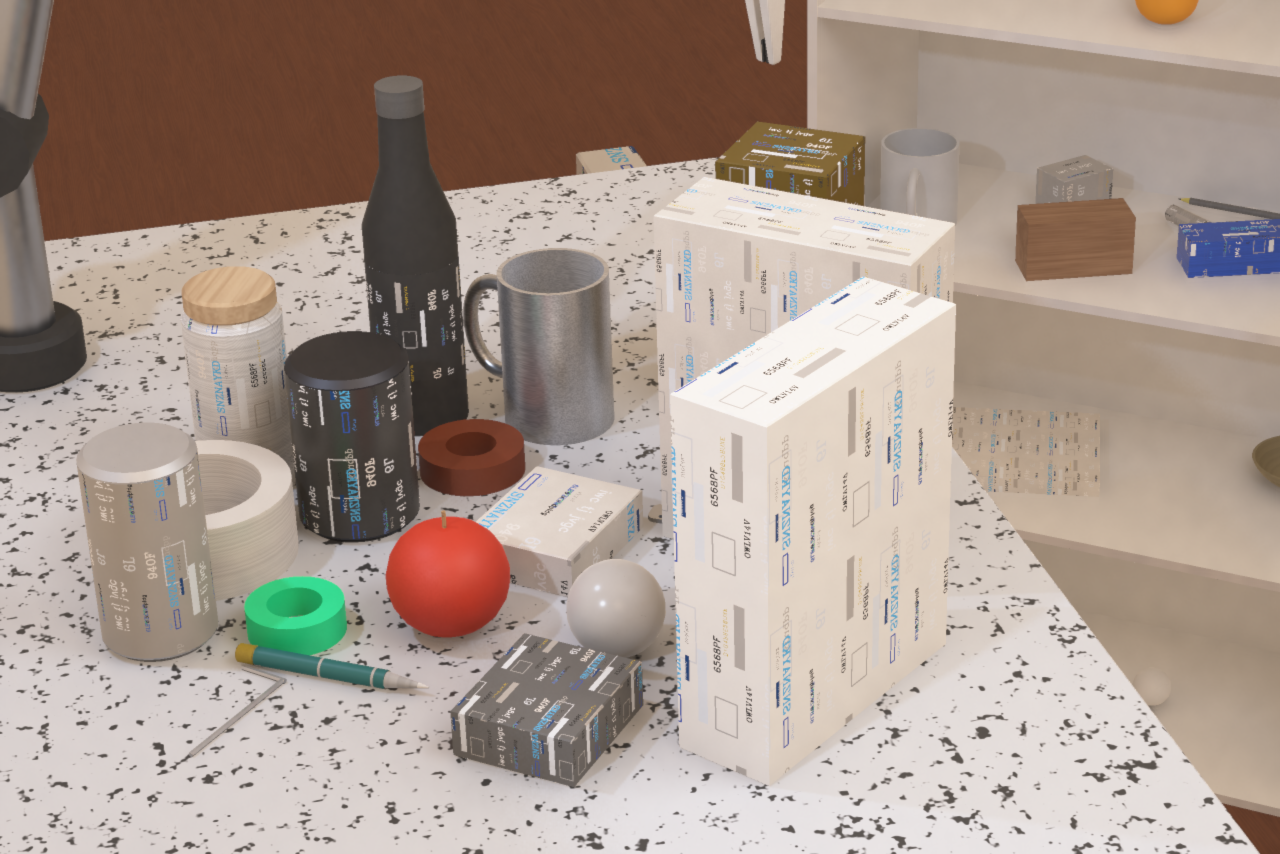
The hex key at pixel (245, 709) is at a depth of 1.5 metres.
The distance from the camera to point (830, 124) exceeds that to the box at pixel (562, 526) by 1.2 metres.
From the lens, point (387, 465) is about 1.6 metres away.
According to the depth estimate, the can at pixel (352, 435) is 1.6 metres from the camera.
